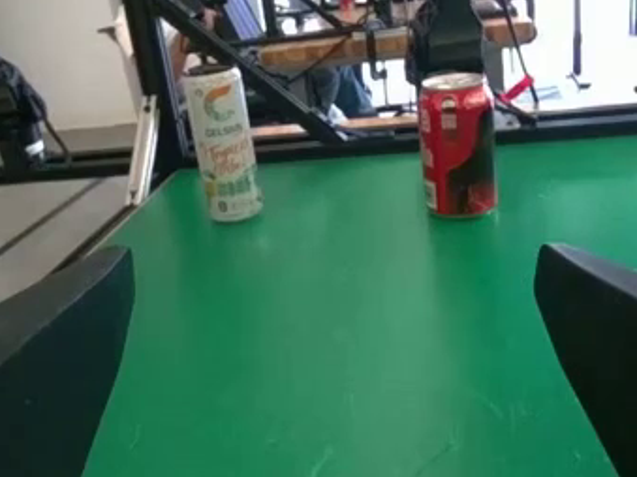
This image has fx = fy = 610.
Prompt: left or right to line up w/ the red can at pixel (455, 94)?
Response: Right

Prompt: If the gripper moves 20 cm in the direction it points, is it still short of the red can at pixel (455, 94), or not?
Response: Yep

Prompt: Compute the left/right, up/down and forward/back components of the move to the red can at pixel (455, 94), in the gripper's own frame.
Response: 13.0 cm right, 6.3 cm down, 42.5 cm forward

